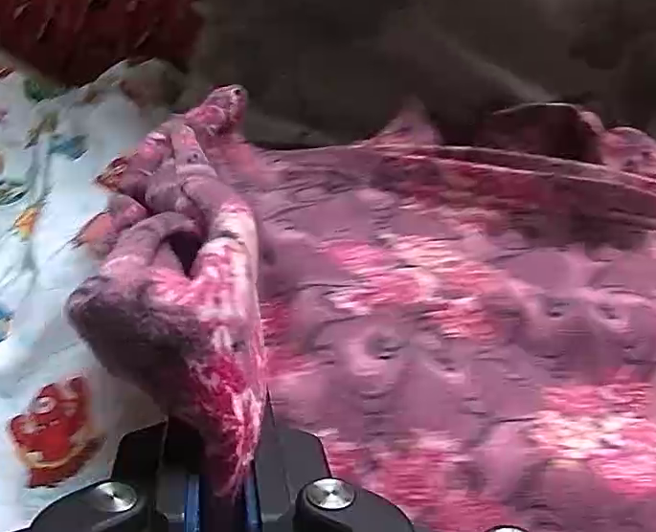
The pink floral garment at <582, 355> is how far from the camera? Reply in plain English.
The camera's distance to the pink floral garment at <582, 355> comes out to 8.3 inches.
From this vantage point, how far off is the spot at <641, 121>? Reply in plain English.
In camera coordinates, the spot at <641, 121> has a depth of 12.3 inches.
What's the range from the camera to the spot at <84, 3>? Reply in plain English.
The spot at <84, 3> sits 20.3 inches from the camera.
